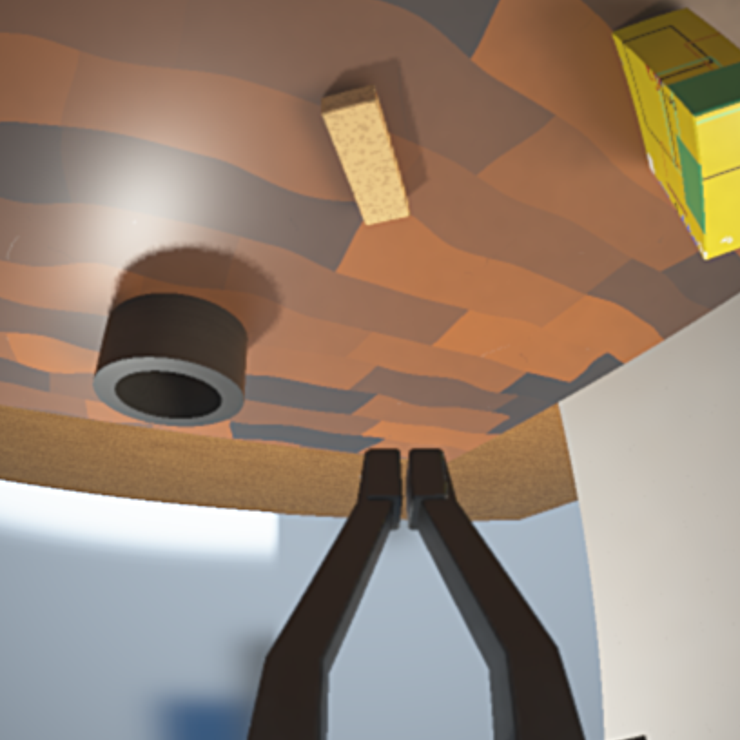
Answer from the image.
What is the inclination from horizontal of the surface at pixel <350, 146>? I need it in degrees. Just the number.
0
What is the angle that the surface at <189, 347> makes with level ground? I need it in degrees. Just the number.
90
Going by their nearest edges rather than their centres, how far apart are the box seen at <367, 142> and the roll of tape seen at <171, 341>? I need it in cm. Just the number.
12.1
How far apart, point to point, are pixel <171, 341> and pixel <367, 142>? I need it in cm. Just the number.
16.3
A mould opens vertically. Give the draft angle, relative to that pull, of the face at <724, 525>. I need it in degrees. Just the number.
0
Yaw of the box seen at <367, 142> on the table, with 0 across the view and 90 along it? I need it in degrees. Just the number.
75
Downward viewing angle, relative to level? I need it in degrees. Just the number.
29
